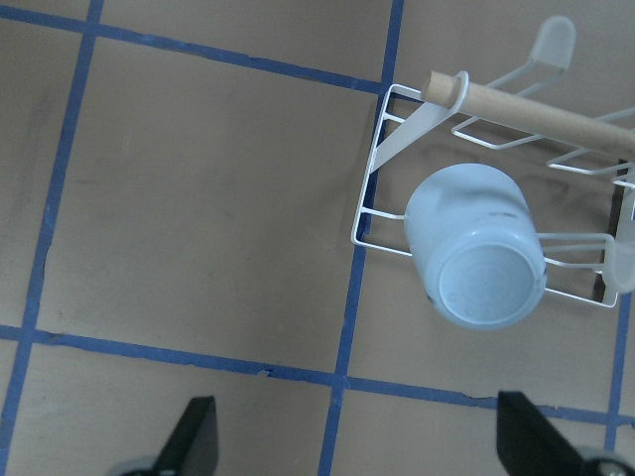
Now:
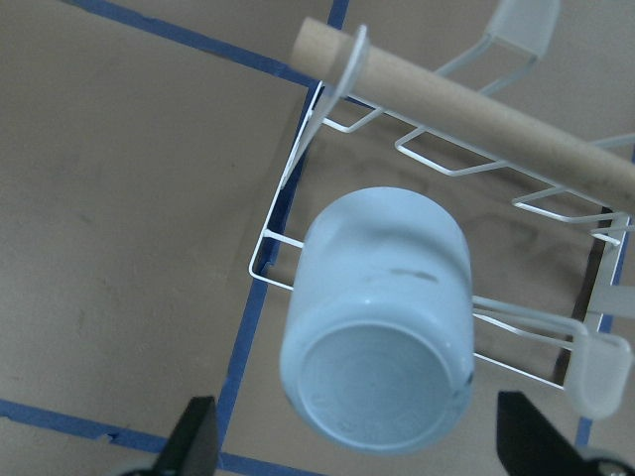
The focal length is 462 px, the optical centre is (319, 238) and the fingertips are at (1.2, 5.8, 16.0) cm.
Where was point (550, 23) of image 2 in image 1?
[570, 46]
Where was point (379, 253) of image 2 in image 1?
[477, 205]
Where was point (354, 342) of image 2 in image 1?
[473, 258]
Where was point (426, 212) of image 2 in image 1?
[499, 179]
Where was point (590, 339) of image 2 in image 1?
[616, 243]
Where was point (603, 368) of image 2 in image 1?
[626, 261]
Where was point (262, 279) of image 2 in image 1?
[362, 244]
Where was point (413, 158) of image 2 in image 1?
[466, 139]
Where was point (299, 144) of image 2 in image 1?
[378, 139]
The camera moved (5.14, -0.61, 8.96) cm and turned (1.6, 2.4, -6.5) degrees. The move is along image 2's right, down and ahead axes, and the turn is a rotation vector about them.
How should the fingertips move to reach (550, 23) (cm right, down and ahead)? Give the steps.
Match in image 1: (570, 46)
Lens distortion: small
With the camera's turn undone = (570, 46) rotated by (-1.6, -2.4, 6.5) degrees = (562, 92)
Disparity in y = 92 - 23 = 69 px
Pixels from centre = 92 - 238 = -146 px
Depth = (focal length * move down - pixels from centre * move ahead) / disparity = (462 * (-0.61) - (-146) * 8.96) / 69 = (-281.82 - (-1308.16)) / 69 = 1026.34 / 69 = 14.9 cm
Right of the camera = (x - centre x) * depth / focal length = (550 - 319) * 14.9 / 462 = 7.5 cm
Down from the camera = (y - centre y) * depth / focal length = (23 - 238) * 14.9 / 462 = -6.9 cm
From the fingertips = (right, down, depth) - fingertips = (7.5, -6.9, 14.9) - (1.2, 5.8, 16.0) = (6.3, -12.7, -1.1) cm
Is that point where the fingertips would close? no
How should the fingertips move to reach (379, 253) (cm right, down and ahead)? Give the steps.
Match in image 1: (477, 205)
Lens distortion: small
With the camera's turn undone = (477, 205) rotated by (-1.6, -2.4, 6.5) degrees = (457, 235)
Disparity in x = 457 - 379 = 78 px
Pixels from centre = 457 - 319 = 138 px
Depth = (focal length * move right - pixels from centre * move ahead) / disparity = (462 * 5.14 - 138 * 8.96) / 78 = (2374.68 - 1236.48) / 78 = 1138.2 / 78 = 14.6 cm
Right of the camera = (x - centre x) * depth / focal length = (379 - 319) * 14.6 / 462 = 1.9 cm
Down from the camera = (y - centre y) * depth / focal length = (253 - 238) * 14.6 / 462 = 0.5 cm
From the fingertips = (right, down, depth) - fingertips = (1.9, 0.5, 14.6) - (1.2, 5.8, 16.0) = (0.7, -5.3, -1.4) cm
Is that point where the fingertips would close? no
